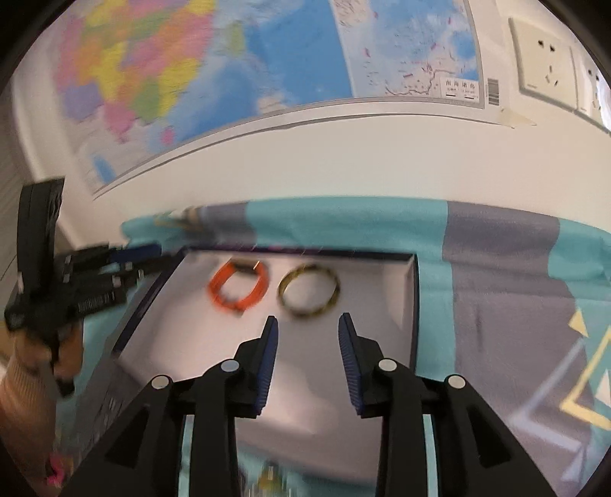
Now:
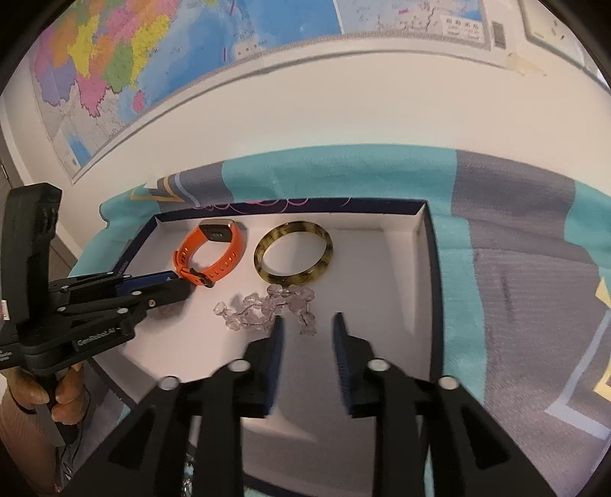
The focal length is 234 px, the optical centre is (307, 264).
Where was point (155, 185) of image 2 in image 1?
[181, 215]
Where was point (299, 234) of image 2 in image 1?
[314, 275]
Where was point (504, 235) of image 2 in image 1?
[484, 276]
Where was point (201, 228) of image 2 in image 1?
[231, 263]
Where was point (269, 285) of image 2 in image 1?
[289, 317]
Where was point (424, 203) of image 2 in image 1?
[413, 254]
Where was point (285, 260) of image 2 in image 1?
[303, 297]
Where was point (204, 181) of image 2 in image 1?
[230, 218]
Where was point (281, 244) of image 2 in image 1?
[299, 283]
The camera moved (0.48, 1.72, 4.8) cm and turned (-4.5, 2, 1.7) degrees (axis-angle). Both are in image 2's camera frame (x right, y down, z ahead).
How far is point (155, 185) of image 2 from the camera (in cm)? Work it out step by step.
In image 1: (181, 215)
Lens distortion: too large to triangulate
Depth ≈ 30.2 cm
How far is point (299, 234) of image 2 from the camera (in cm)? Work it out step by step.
In image 1: (314, 275)
Lens distortion: small
With the camera's turn undone = (314, 275) rotated by (4.5, -2, -1.7) degrees = (306, 257)
Disparity in y = 257 − 234 = 23 px
Pixels from centre = 257 − 264 = -7 px
Depth = (focal length × move down − pixels from centre × move ahead) / disparity = (234 × 1.72 − (-7) × 4.8) / 23 = (402.48 − (-33.6)) / 23 = 436.08 / 23 = 19.0 cm
